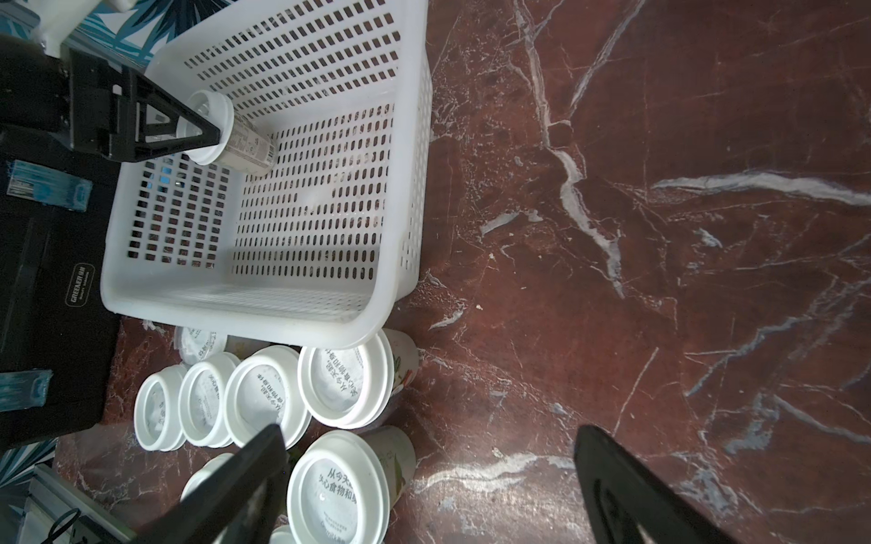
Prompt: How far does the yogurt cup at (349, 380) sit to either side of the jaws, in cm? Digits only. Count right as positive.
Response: -5.6

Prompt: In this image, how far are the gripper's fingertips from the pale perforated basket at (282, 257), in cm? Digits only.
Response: 30.5

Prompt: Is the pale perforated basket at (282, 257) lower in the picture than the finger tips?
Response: no

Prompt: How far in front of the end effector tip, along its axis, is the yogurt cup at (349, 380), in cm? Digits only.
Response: 9.5

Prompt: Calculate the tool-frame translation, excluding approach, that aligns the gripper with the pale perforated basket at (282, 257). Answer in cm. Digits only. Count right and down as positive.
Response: [-16.6, 5.7]

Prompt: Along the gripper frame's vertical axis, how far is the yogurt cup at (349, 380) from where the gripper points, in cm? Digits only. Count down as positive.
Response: 7.4

